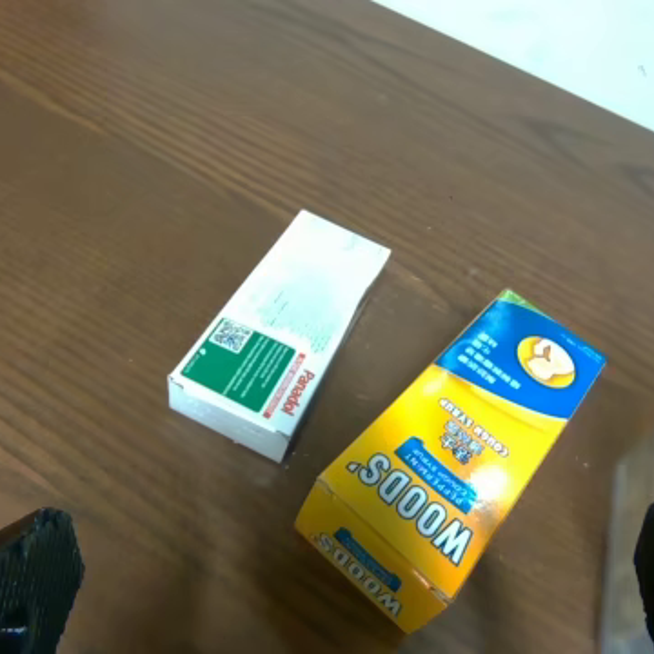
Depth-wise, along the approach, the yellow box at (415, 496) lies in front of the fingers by 82 mm.
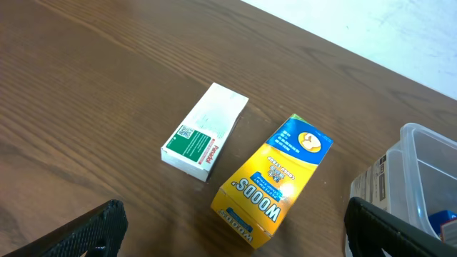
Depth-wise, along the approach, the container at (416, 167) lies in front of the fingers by 82 mm.
